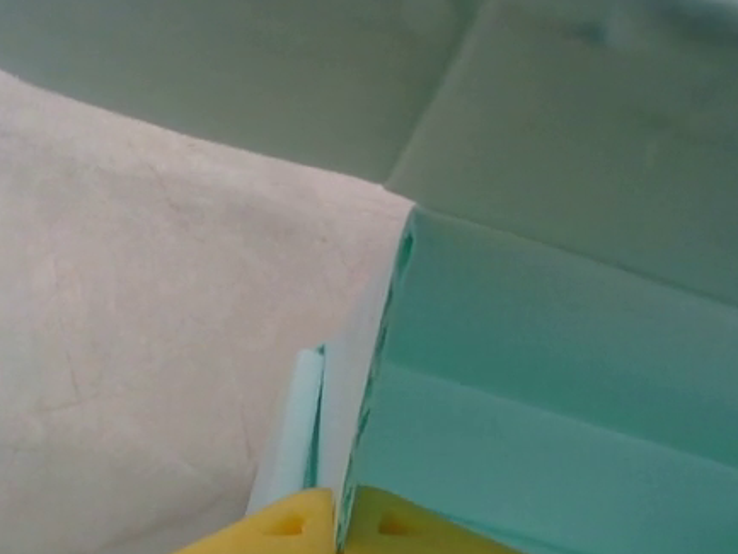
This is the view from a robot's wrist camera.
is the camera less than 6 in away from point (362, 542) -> yes
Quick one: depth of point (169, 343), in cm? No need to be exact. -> 19 cm
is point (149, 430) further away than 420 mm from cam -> no
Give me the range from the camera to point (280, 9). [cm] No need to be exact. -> 6 cm
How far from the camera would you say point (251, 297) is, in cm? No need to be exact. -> 20 cm
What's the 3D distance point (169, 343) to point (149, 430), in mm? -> 26 mm
